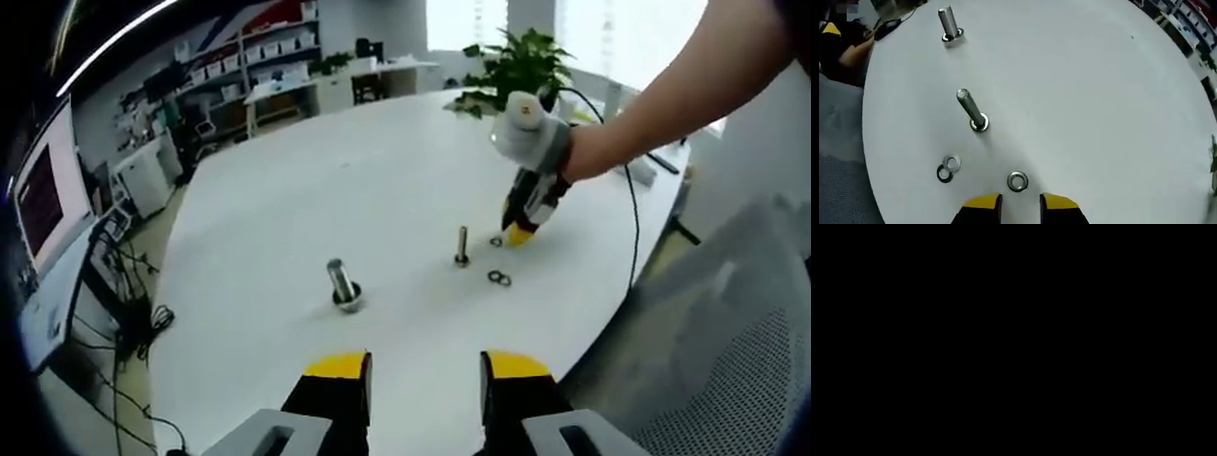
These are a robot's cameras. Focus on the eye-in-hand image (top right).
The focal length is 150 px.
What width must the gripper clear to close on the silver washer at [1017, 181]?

19 mm

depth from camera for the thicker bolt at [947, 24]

149 mm

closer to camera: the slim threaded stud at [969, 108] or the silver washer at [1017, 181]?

The slim threaded stud

